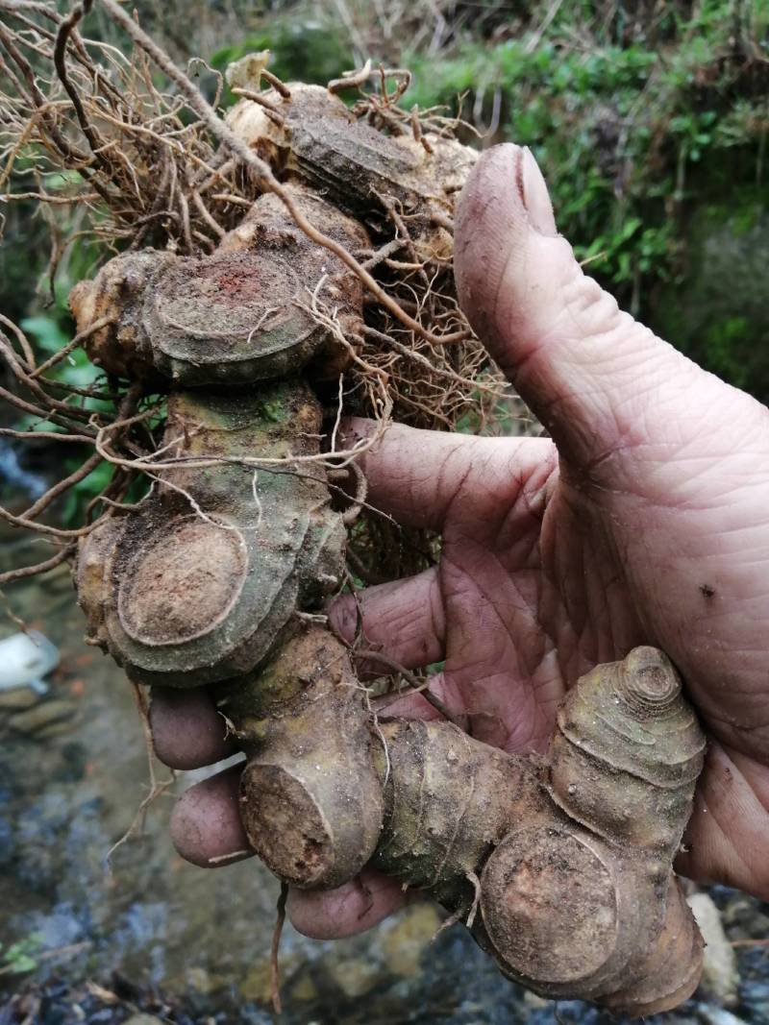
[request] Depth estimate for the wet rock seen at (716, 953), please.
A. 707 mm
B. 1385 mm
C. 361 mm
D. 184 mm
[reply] A.
